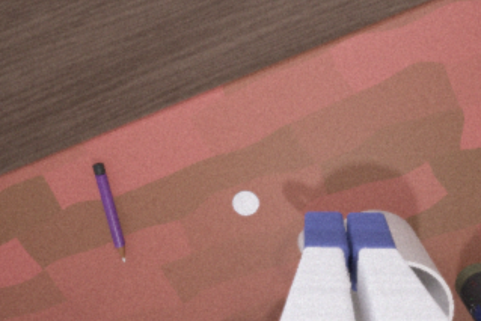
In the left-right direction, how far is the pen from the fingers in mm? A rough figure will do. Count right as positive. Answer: -175
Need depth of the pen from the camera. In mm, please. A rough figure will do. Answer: 407
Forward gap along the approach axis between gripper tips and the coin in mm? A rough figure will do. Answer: 286
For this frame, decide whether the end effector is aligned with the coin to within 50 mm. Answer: no
